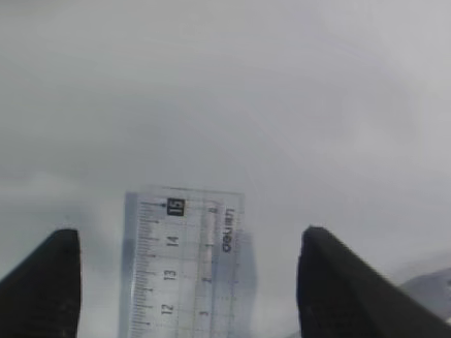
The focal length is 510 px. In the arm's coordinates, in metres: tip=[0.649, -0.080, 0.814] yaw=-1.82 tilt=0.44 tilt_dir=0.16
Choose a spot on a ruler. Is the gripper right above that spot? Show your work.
Ruler: at (184, 231)
Where the gripper would land: (210, 235)
Error right in the image ≈ -0.008 m
Error up in the image ≈ 0.001 m
Image right, in the arm's axes = (cos(yaw), sin(yaw)) = (cos(-1.82), sin(-1.82)) = (-0.247, -0.969)
Image up, in the arm's axes = (-sin(yaw), cos(yaw)) = (0.969, -0.247)
Move = error right × image right + error up × image up = -0.008 × (-0.247, -0.969) + 0.001 × (0.969, -0.247) = (0.003, 0.008) m
Target = tip + move = (0.649, -0.080) + (0.003, 0.008) = (0.652, -0.072) m
Distance to move = √(0.003² + 0.008²) = 0.009 m
Lined up (within 0.02 m)? 0.009 < 0.02, so yes
